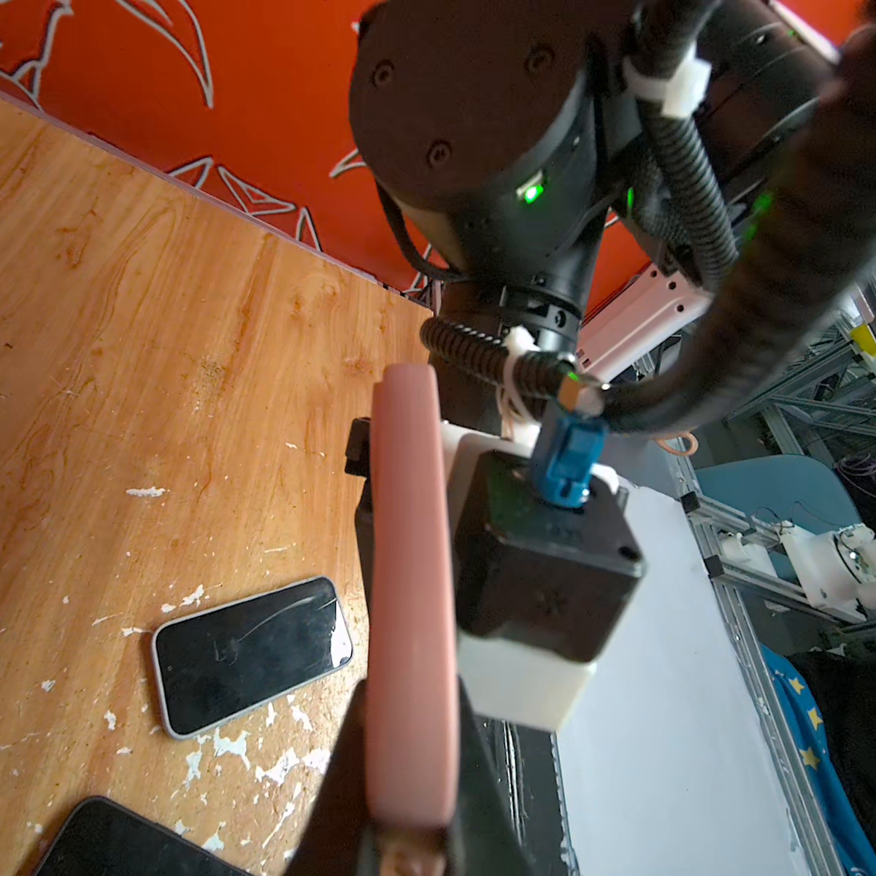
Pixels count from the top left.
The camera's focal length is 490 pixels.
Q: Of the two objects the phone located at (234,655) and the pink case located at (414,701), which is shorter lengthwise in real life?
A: the pink case
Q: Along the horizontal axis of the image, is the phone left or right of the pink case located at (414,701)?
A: left
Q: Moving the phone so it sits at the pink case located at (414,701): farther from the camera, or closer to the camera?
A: closer
